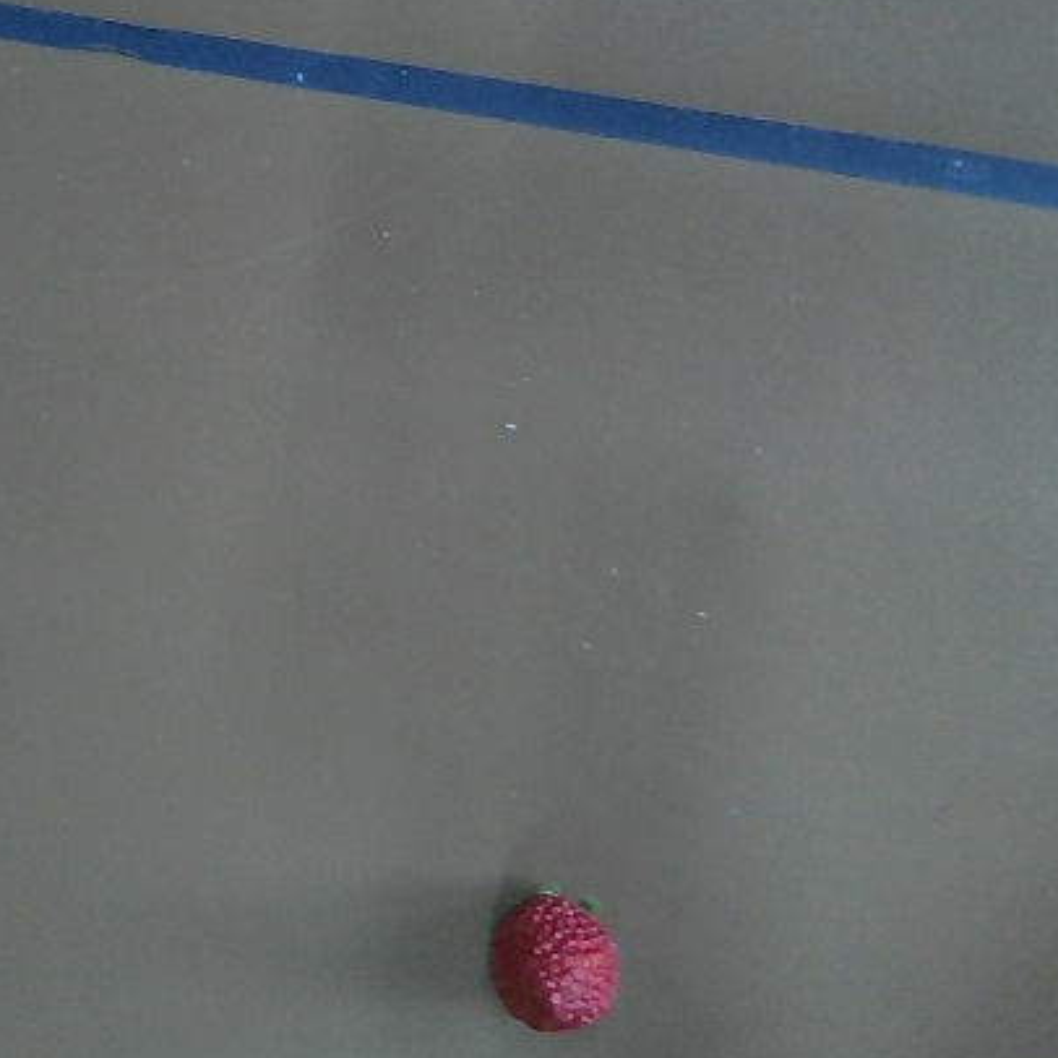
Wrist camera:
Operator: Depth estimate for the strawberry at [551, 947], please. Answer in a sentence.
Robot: The camera is separated from the strawberry at [551, 947] by 29.0 centimeters.
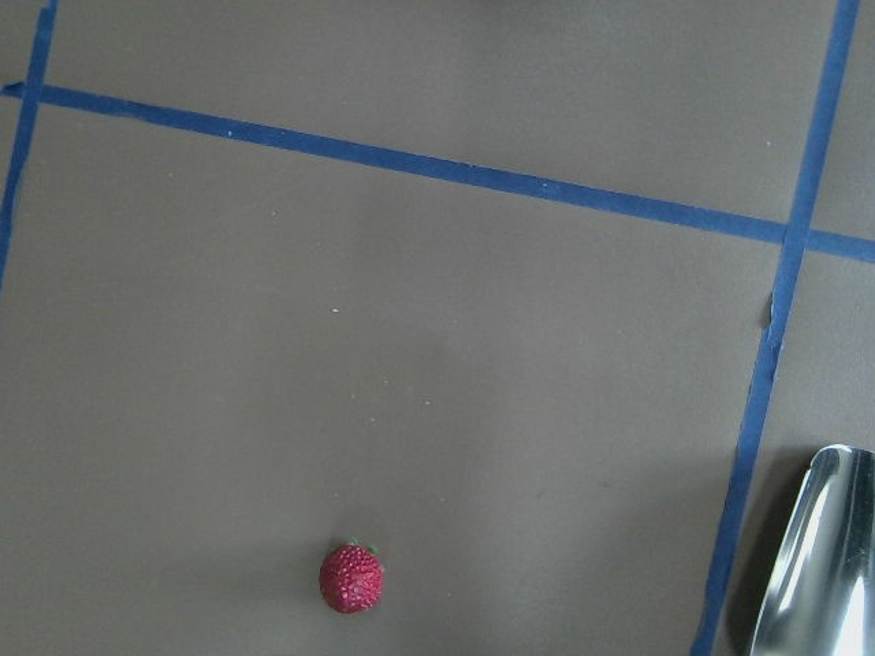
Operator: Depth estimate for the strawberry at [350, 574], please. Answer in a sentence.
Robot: The camera is separated from the strawberry at [350, 574] by 30.1 centimeters.
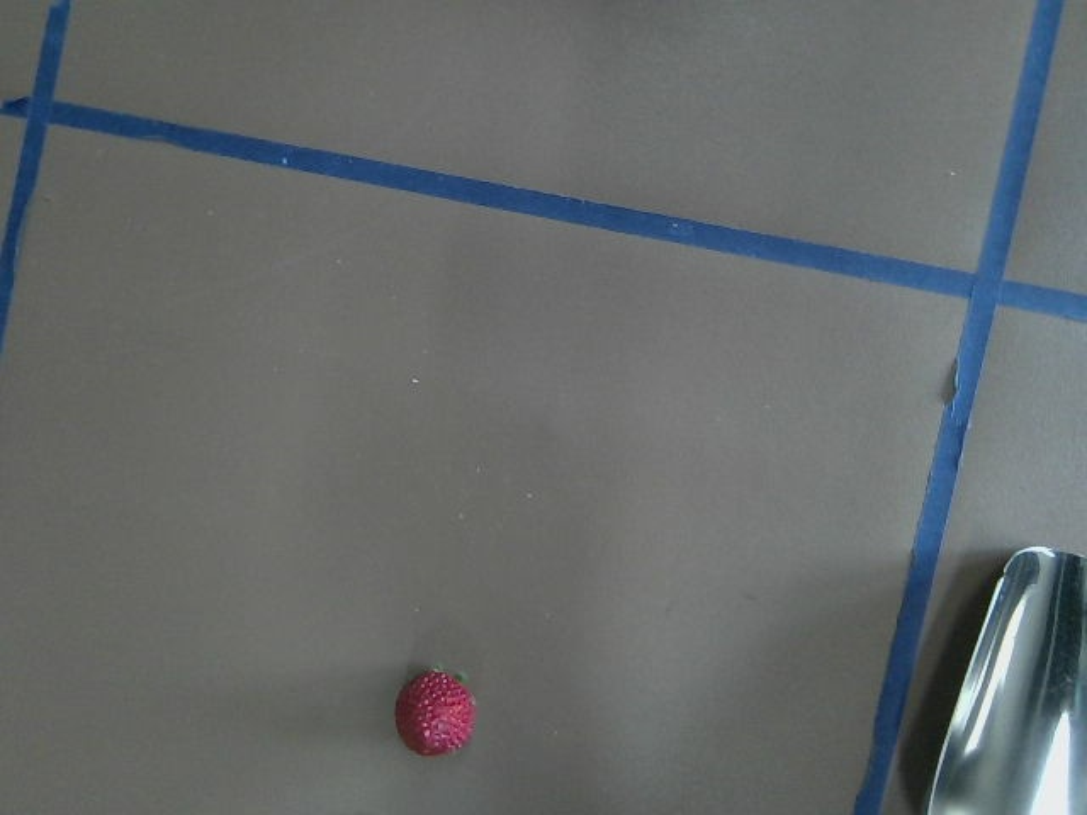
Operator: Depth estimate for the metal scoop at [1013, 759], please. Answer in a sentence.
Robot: The camera is separated from the metal scoop at [1013, 759] by 28.6 centimeters.
